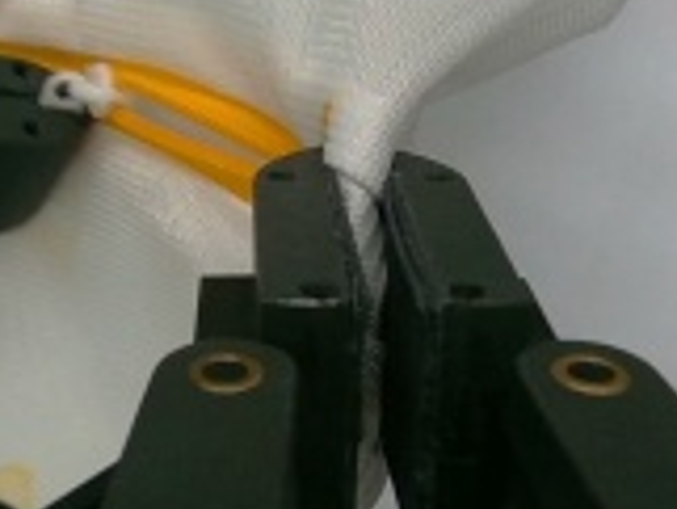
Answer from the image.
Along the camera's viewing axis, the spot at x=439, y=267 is 8.3 centimeters out.
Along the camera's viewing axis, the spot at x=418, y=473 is 8.3 centimeters out.
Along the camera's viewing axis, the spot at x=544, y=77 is 20.7 centimeters out.
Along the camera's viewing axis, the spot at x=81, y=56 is 14.5 centimeters out.
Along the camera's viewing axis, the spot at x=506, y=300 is 7.9 centimeters out.
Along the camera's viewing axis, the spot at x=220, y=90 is 13.1 centimeters out.
